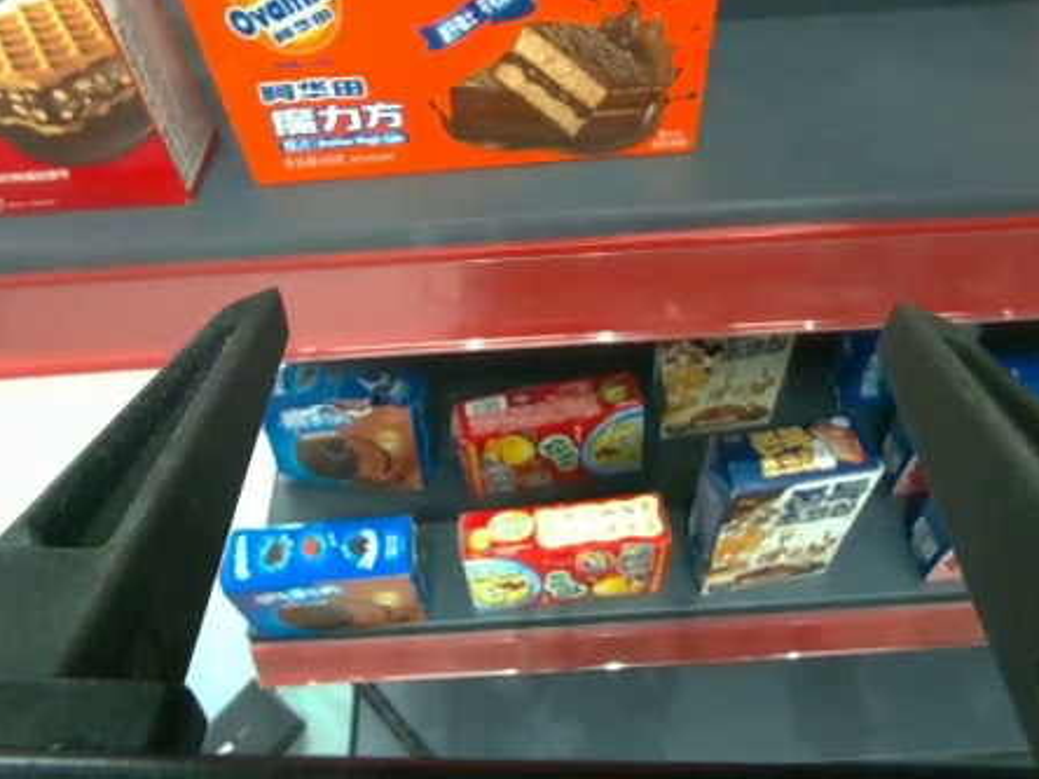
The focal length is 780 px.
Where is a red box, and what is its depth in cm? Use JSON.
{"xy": [586, 548], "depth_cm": 55.6}
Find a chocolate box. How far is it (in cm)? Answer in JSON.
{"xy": [3, 57], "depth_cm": 24.1}
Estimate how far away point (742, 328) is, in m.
0.29
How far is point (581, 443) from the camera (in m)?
0.60
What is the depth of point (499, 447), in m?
0.59
